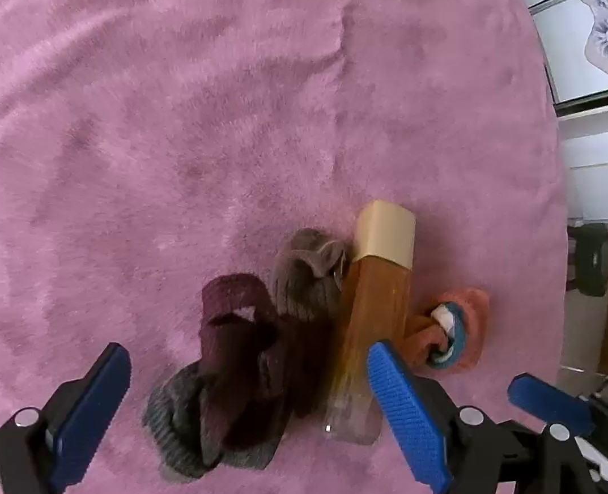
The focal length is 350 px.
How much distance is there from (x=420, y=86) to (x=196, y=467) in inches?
10.53

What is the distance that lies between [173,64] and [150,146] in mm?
49

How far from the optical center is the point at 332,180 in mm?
194

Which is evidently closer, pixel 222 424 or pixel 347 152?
pixel 222 424

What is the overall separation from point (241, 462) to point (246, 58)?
20.3cm

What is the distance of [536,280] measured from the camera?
0.978 ft

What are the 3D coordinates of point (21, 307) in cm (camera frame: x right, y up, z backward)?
(-13.4, -2.9, -12.5)

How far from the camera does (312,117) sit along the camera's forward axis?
0.190m

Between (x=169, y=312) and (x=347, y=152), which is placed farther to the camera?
(x=347, y=152)

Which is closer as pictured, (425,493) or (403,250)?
(403,250)

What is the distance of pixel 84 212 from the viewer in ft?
0.461

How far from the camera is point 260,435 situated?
118mm

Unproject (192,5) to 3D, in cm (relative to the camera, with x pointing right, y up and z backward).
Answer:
(-5.8, 14.3, -16.0)

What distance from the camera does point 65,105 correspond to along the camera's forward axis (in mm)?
135

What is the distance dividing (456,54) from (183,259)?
10.88 inches

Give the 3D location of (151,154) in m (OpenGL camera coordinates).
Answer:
(-0.073, 0.046, -0.154)

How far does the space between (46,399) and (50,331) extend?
3.8 centimetres

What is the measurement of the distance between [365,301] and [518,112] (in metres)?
0.290

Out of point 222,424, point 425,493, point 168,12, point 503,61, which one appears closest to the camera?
point 222,424

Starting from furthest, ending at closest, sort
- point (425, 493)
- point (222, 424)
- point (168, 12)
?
1. point (425, 493)
2. point (168, 12)
3. point (222, 424)

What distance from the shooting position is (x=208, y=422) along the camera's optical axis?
4.30 inches

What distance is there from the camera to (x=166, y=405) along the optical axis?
120 millimetres

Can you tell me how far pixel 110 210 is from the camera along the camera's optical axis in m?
0.146
